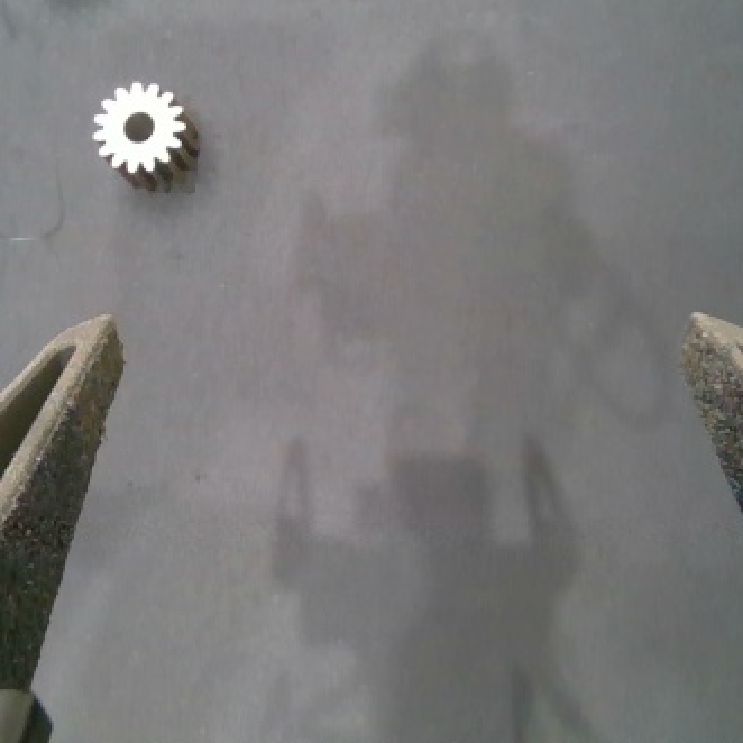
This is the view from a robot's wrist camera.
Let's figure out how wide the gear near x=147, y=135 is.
4.5 cm
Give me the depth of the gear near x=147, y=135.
33.7 cm
